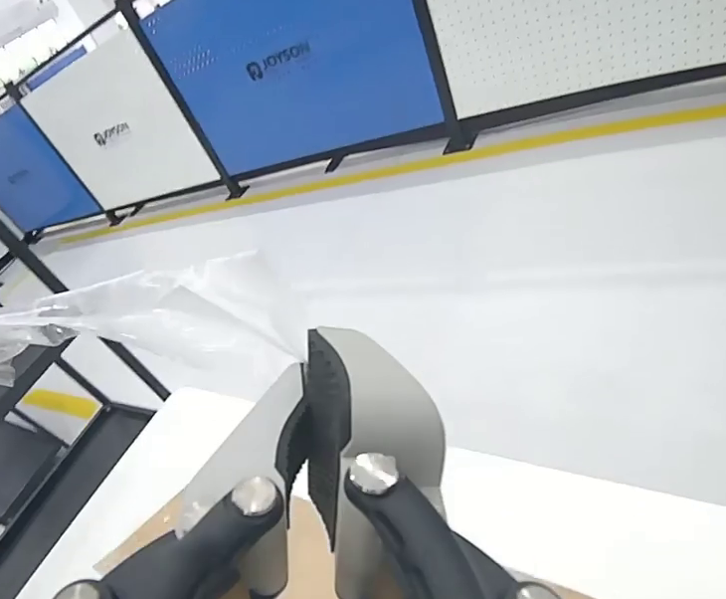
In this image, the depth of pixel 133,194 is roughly 3.19 m.
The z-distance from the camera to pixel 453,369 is 1.31 m.
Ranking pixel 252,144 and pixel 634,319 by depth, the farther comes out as pixel 252,144.
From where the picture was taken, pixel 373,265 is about 1.84 m away.
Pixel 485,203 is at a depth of 1.89 m.
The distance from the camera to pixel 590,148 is 1.91 m.
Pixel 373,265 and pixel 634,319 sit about 0.90 m from each other.
